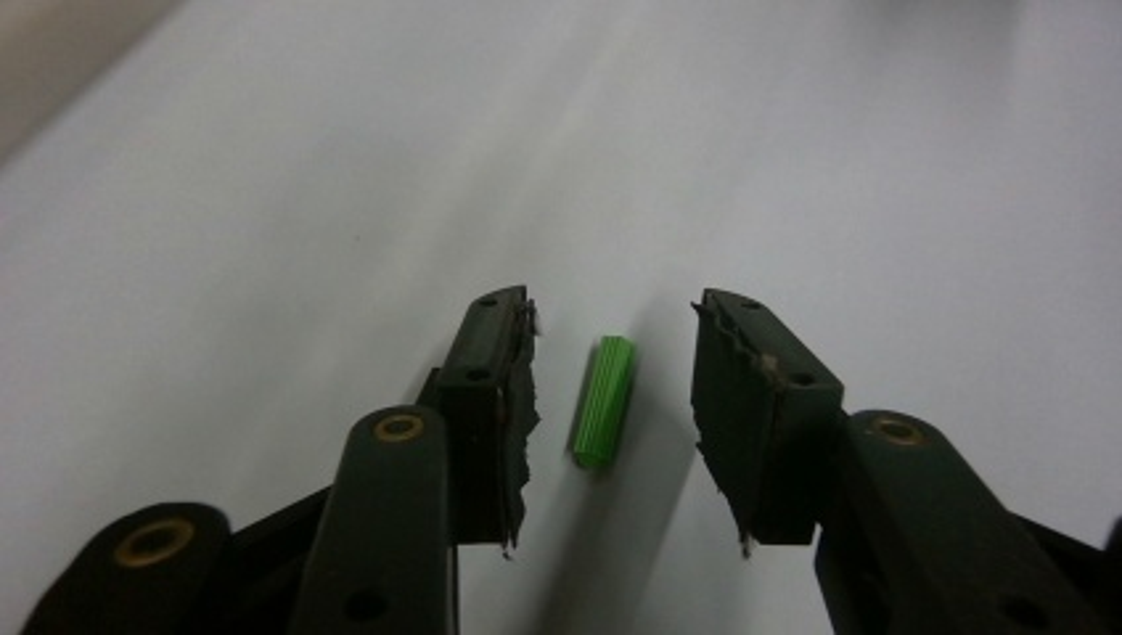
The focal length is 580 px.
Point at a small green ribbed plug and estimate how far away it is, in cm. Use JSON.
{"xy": [604, 400], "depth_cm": 11.0}
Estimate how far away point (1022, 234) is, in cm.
13.9
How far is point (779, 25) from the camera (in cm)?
15.9
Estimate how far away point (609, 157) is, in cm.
13.7
